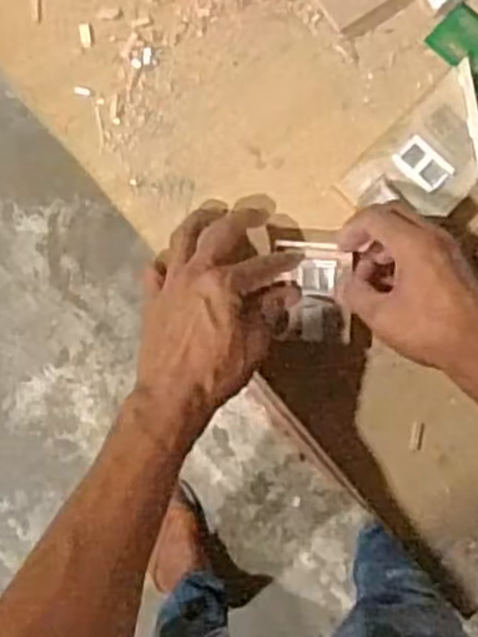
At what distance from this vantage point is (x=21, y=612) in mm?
386

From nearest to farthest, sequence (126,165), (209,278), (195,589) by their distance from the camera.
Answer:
1. (209,278)
2. (126,165)
3. (195,589)

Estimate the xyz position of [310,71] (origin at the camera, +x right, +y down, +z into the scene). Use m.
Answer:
(0.057, -0.198, 0.631)

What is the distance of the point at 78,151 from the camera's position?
2.028ft

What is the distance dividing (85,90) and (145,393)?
0.817 ft

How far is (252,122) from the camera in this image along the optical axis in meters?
0.625

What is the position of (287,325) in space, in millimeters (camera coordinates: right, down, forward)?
(36, 4, 594)

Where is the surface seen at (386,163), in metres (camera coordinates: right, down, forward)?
(0.112, -0.119, 0.609)

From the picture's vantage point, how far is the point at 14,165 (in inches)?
56.64

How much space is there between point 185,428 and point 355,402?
0.167 m

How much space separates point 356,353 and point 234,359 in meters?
0.124

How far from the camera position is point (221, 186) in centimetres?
61.7

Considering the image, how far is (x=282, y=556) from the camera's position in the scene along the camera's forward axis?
1.420m

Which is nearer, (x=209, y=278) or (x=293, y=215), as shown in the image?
(x=209, y=278)

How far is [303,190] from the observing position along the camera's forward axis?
628mm

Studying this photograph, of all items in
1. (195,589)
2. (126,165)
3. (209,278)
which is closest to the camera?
(209,278)

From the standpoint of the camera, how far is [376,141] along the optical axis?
2.051 ft

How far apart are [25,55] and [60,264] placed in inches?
33.52

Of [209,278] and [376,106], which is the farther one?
[376,106]

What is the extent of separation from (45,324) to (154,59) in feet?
2.897

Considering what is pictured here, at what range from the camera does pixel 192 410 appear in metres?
0.505

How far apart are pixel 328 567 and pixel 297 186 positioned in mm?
969

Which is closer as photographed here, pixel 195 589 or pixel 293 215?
pixel 293 215
